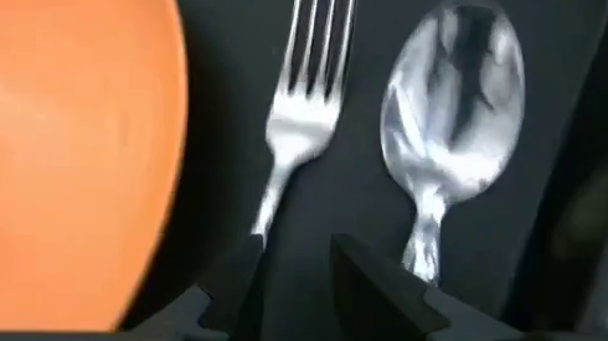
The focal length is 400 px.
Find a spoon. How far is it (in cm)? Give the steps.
Position in the image: (453, 79)
Endpoints: (381, 112), (509, 158)
Size in the image = √((509 − 381)² + (158 − 112)²) = 136 px
Real size ≈ 4.4 cm
Distance = focal length × real size ÷ size in the image = 400 × 4.4 ÷ 136 = 12.9 cm
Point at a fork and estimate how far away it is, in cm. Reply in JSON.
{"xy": [299, 117], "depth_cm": 15.2}
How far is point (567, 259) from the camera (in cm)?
11.4
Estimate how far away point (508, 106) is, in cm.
13.3
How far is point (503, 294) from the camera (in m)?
0.126
